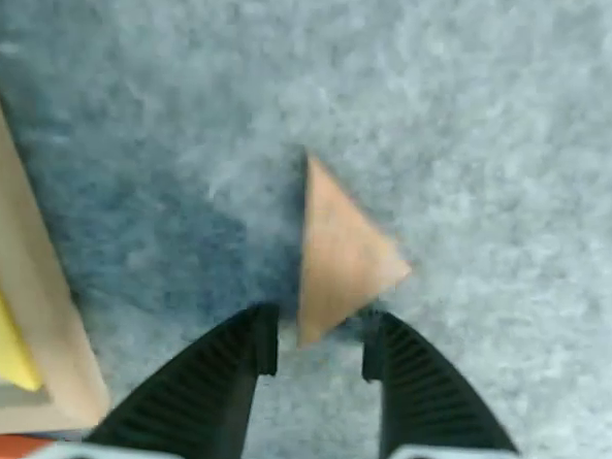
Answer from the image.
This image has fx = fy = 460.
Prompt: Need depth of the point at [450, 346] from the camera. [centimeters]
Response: 12.3 cm

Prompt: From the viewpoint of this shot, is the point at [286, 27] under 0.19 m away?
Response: yes

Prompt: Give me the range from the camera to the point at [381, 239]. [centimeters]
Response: 10.6 cm

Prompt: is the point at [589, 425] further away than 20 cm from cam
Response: no

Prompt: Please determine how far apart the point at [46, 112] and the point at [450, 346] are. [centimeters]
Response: 11.0 cm

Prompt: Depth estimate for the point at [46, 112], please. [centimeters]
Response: 9.6 cm

